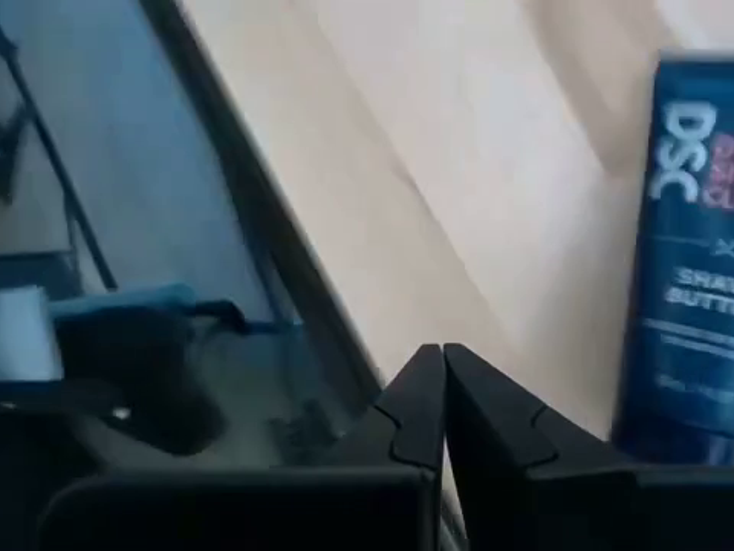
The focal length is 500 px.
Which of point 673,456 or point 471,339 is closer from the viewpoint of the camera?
point 673,456

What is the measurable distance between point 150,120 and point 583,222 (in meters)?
0.196

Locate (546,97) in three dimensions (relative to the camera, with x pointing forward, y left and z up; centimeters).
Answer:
(13.6, -5.1, 5.0)

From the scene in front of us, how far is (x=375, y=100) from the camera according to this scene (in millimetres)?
168

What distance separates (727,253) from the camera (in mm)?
104

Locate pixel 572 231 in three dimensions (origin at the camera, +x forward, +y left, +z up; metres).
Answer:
(0.137, -0.059, 0.012)

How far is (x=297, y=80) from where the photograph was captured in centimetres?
18.5

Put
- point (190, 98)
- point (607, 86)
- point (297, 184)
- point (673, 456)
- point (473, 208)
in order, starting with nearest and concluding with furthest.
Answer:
point (673, 456) < point (607, 86) < point (473, 208) < point (297, 184) < point (190, 98)

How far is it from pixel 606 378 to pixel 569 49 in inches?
3.64

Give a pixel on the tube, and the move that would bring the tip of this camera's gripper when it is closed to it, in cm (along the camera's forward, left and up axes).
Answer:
(722, 251), offset (-0.4, -6.1, 2.4)

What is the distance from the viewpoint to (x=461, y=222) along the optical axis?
0.156 meters

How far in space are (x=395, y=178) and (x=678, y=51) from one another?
87 millimetres

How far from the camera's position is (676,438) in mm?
106

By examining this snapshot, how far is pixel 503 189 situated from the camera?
14.7 cm

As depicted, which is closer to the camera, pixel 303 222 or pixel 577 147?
pixel 577 147

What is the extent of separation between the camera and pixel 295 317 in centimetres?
19.6

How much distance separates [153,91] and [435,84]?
0.465 feet

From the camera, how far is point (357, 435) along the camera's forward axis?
0.066 meters
